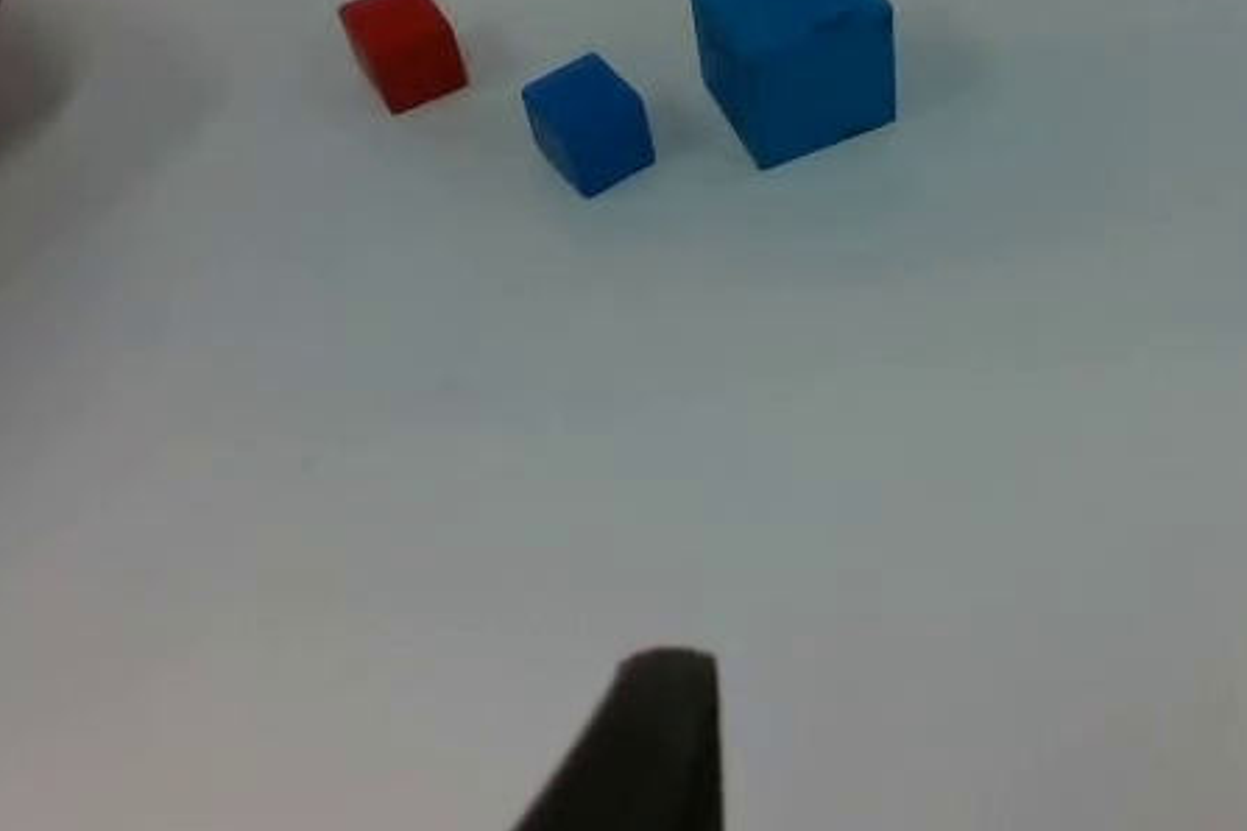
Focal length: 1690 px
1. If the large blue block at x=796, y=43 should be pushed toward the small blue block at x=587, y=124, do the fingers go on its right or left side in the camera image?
right
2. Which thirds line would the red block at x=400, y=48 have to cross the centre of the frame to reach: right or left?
right
